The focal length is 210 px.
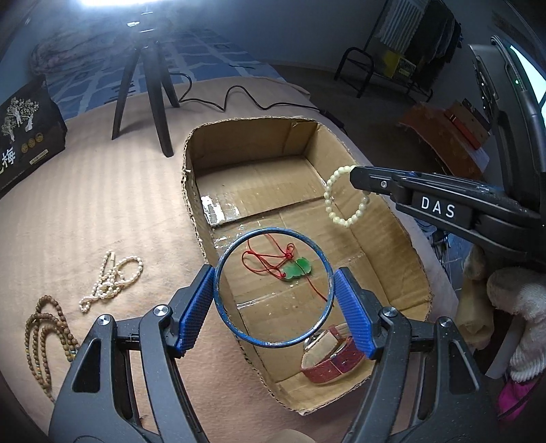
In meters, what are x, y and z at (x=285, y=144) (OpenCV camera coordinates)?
(0.016, -0.093, 0.266)

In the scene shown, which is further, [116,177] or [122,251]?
[116,177]

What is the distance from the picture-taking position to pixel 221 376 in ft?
0.450

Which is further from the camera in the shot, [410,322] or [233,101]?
[233,101]

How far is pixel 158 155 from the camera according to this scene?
9.83 inches

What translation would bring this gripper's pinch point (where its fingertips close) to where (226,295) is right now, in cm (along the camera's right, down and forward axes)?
(-3.9, 3.2, 3.3)

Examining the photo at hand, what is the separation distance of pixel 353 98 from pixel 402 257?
1.587 meters

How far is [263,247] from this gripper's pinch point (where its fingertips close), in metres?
0.077

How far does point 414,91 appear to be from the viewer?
6.721ft

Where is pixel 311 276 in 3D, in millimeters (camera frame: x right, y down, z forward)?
(37, 61, 202)

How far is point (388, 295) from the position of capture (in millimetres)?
203

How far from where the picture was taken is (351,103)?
1304mm

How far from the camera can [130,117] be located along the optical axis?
28.1 centimetres

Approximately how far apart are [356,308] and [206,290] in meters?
0.073

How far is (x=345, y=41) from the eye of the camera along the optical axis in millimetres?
1361

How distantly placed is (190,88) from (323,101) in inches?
43.12

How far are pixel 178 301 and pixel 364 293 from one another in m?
0.085

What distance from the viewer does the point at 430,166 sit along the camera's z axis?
1.141 metres

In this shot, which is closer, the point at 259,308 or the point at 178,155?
the point at 259,308

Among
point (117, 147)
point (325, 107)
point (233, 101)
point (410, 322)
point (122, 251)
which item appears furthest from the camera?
point (325, 107)

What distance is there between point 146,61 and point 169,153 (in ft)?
0.444

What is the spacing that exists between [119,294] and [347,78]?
2.166m

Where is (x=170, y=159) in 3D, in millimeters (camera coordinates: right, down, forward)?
(-137, -74, 250)

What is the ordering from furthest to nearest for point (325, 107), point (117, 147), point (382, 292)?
point (325, 107)
point (117, 147)
point (382, 292)

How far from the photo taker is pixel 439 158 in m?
1.122

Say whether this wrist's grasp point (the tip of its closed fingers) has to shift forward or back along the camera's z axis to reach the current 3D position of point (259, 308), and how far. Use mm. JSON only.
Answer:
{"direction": "forward", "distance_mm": 42}

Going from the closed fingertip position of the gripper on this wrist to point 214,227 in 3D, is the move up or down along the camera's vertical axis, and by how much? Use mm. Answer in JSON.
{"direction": "up", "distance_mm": 23}
